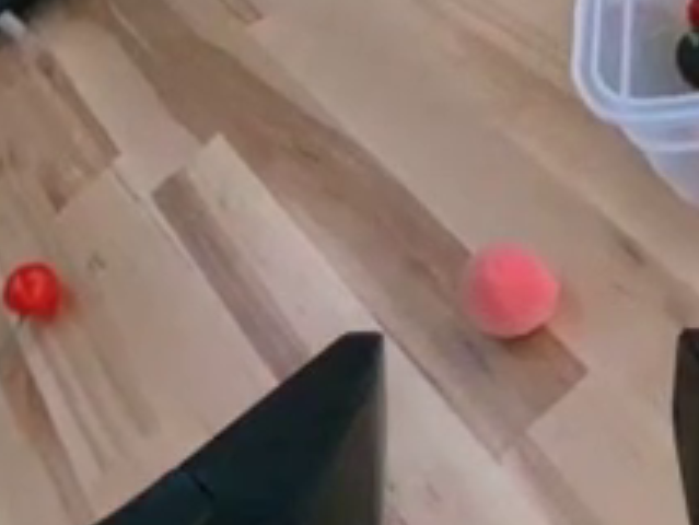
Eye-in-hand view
- From this vantage point, how far off is point [313, 342]?
- 42.3cm.
- Distance between point [579, 44] and point [132, 356] please
- 24.7cm.
- camera to point [191, 283] distance pls
- 47.4cm.
- Work out which of point [47, 116] and point [260, 418] is closer to the camera.
- Point [260, 418].
- Depth reading at point [579, 44]?
- 31.3cm.
- Distance of point [559, 392] from the lens?
- 35.9cm.
- the camera and point [132, 356] more than 90cm apart?
- Nope.
